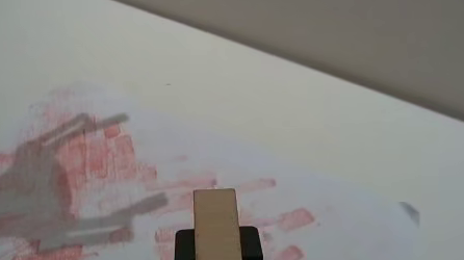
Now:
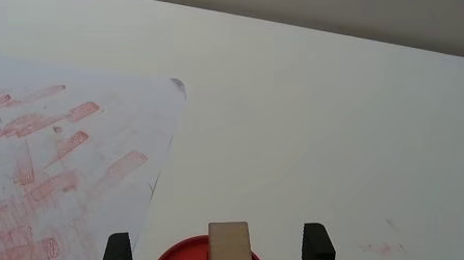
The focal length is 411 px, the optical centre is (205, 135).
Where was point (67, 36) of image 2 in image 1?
[277, 121]
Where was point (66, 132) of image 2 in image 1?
[277, 243]
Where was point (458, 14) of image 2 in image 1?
out of view
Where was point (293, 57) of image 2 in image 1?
out of view
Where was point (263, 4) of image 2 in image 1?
out of view
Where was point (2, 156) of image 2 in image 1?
hidden
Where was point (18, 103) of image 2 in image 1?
hidden
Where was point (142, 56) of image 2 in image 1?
[362, 163]
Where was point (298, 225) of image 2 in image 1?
out of view
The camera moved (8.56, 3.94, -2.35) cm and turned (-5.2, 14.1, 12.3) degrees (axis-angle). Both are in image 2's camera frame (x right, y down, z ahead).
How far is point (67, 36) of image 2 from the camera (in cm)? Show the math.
In image 1: (277, 121)
Lens distortion: small
Without the rotation = (277, 121) rotated by (5.2, -14.1, -12.3) degrees = (167, 80)
Parallax in x = 167 - 67 = 100 px
Pixels from centre = 167 - 205 = -38 px
Depth = (focal length * move right - pixels from centre * move ahead) / parallax = (411 * 8.56 - (-38) * (-2.35)) / 100 = (3518.16 - 89.3) / 100 = 3428.86 / 100 = 34.3 cm
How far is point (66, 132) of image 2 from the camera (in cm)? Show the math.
In image 1: (277, 243)
Lens distortion: small
Without the rotation = (277, 243) rotated by (5.2, -14.1, -12.3) degrees = (192, 196)
Parallax in x = 192 - 66 = 126 px
Pixels from centre = 192 - 205 = -13 px
Depth = (focal length * move right - pixels from centre * move ahead) / parallax = (411 * 8.56 - (-13) * (-2.35)) / 126 = (3518.16 - 30.55) / 126 = 3487.61 / 126 = 27.7 cm
